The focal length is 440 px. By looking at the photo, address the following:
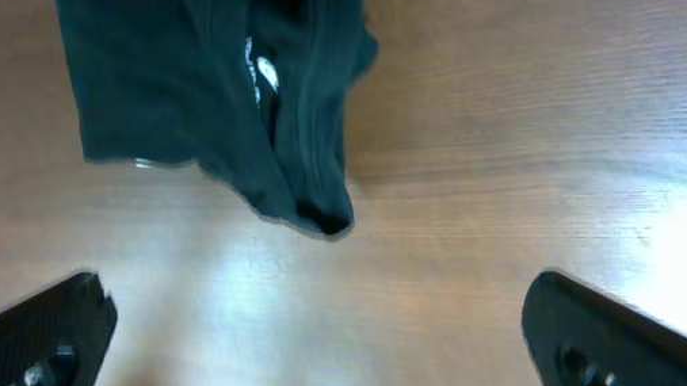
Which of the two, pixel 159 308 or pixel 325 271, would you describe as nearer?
pixel 325 271

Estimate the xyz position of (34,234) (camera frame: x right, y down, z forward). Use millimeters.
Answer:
(-318, 43, 433)

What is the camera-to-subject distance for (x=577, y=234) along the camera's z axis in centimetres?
24.9

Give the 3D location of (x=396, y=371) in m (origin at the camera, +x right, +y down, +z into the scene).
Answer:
(0.040, 0.138, 0.347)

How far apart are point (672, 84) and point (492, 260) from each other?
128 mm

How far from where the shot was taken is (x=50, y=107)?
13.35 inches

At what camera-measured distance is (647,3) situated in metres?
0.191

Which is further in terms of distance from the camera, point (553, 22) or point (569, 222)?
point (569, 222)

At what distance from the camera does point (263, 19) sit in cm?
18.8

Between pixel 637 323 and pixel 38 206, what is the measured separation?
478 mm

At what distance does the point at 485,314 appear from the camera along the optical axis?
0.294 meters

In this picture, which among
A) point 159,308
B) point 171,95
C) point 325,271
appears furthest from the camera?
point 159,308

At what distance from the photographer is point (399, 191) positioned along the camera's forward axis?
0.894 ft

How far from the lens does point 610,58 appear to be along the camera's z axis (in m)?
0.205

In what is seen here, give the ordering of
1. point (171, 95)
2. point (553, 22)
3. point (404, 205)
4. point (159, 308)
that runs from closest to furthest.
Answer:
1. point (553, 22)
2. point (171, 95)
3. point (404, 205)
4. point (159, 308)

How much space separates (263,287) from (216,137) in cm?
15.6

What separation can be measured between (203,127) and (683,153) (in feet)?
0.784

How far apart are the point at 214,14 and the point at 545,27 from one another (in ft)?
0.499

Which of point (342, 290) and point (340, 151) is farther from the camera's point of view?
point (342, 290)

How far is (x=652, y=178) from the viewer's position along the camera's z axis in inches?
8.78

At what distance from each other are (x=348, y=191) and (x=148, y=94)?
134 mm

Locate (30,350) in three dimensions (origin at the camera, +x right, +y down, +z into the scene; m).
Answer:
(-0.051, 0.026, 0.069)

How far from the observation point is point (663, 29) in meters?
0.194
